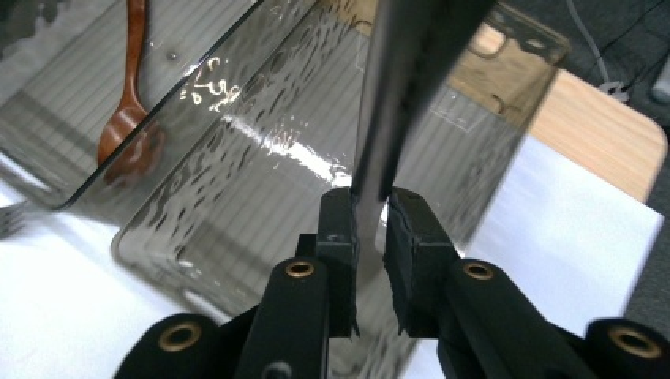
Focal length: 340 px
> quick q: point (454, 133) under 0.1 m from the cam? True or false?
false
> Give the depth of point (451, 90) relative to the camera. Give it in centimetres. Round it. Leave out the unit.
29
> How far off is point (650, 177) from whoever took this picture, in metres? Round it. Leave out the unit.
0.27
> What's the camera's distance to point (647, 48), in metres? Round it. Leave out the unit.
1.04
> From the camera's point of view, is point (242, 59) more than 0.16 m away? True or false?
true
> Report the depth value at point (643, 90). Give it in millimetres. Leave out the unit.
1006
